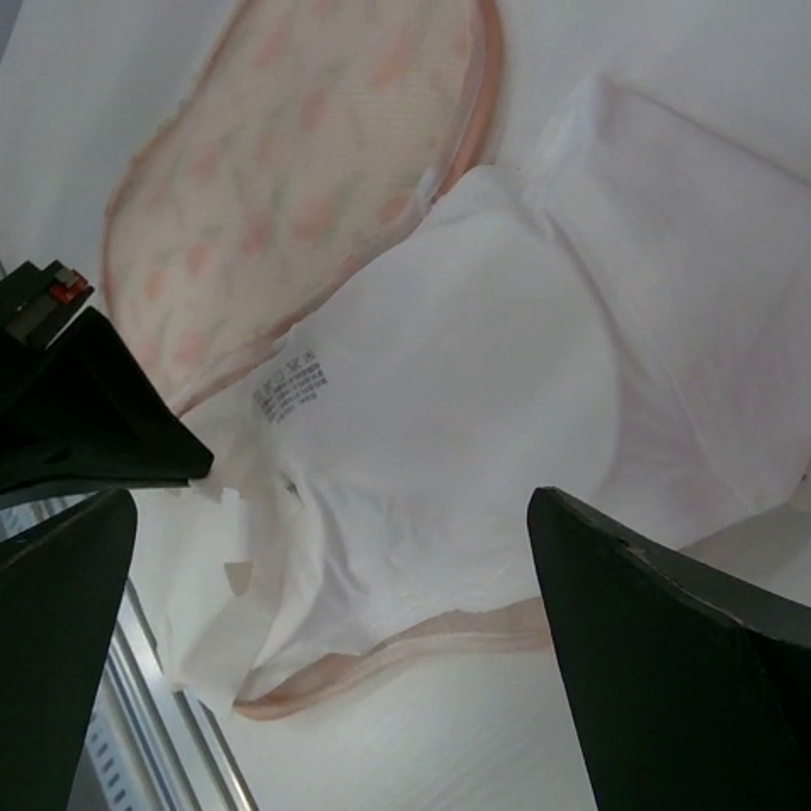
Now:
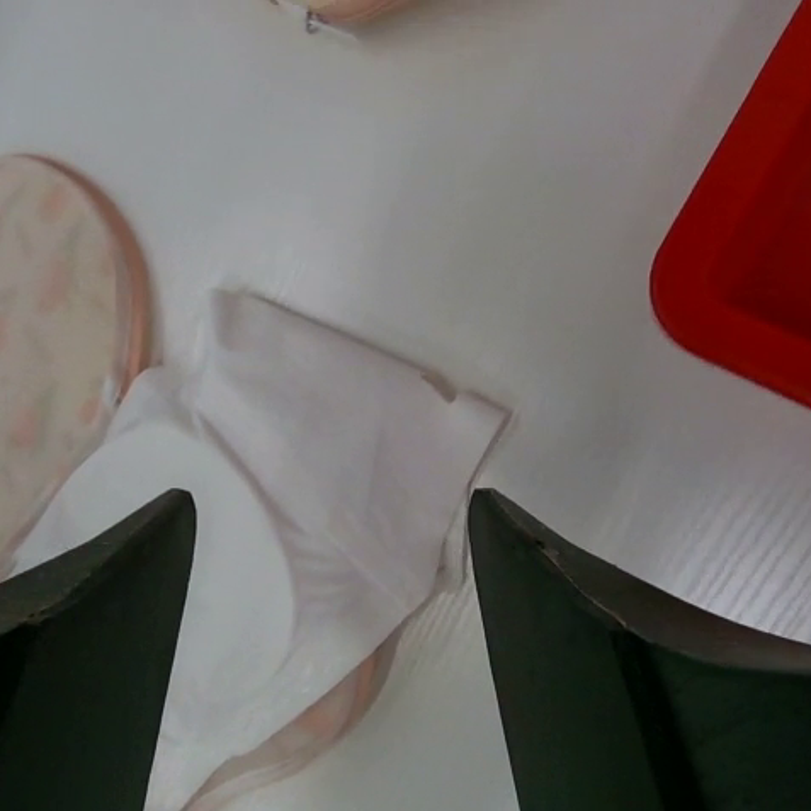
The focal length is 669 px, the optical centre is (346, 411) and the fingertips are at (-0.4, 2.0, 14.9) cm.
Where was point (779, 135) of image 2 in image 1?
out of view
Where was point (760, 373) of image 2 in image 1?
out of view
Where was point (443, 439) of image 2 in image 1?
out of view
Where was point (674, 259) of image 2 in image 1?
out of view
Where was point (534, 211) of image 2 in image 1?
out of view
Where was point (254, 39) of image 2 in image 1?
out of view
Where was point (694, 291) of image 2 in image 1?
out of view
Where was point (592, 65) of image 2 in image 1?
out of view
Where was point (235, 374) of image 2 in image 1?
[610, 176]
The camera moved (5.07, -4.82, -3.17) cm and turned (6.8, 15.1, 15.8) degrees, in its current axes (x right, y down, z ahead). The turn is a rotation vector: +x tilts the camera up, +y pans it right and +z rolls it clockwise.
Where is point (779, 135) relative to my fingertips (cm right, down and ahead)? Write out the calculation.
Same point in image 1: out of view, so can't triangulate
Depth by eye ≈ 15.5 cm
Right of the camera ≈ 10.2 cm
Down from the camera ≈ -6.5 cm
Offset = (right, down, depth) − fingertips = (10.2, -6.5, 15.5) − (-0.4, 2.0, 14.9) = (10.6, -8.5, 0.6) cm
Between the fingers? no
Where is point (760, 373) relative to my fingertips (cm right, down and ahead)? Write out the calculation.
Same point in image 1: out of view, so can't triangulate
Depth by eye ≈ 15.7 cm
Right of the camera ≈ 9.9 cm
Down from the camera ≈ -0.9 cm
Offset = (right, down, depth) − fingertips = (9.9, -0.9, 15.7) − (-0.4, 2.0, 14.9) = (10.3, -2.9, 0.8) cm
Between the fingers? no
